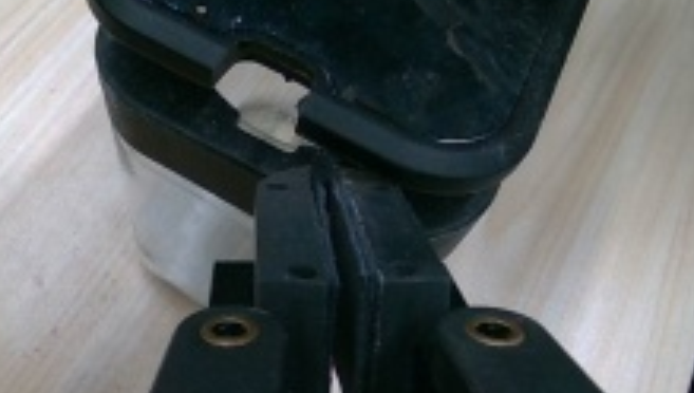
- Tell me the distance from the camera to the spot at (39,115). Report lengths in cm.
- 19.9 cm or so.
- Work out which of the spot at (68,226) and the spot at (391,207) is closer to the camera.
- I'd say the spot at (391,207).
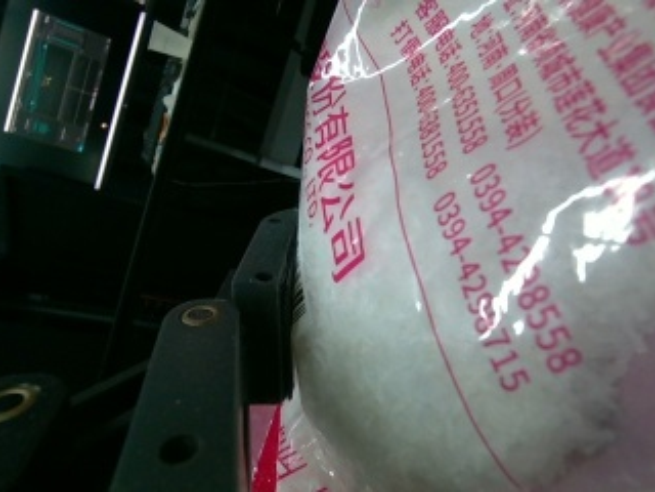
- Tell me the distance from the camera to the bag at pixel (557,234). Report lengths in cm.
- 5.3 cm or so.
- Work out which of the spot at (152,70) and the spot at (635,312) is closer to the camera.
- I'd say the spot at (635,312).
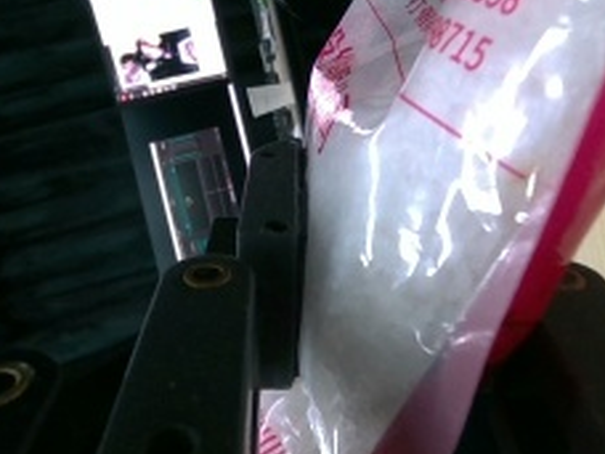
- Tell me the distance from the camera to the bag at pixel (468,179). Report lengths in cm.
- 6.6 cm or so.
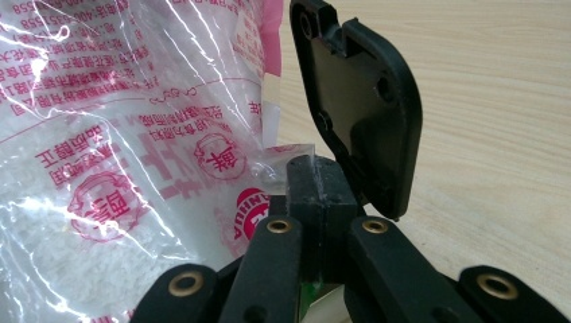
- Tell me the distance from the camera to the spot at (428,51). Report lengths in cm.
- 30.0 cm or so.
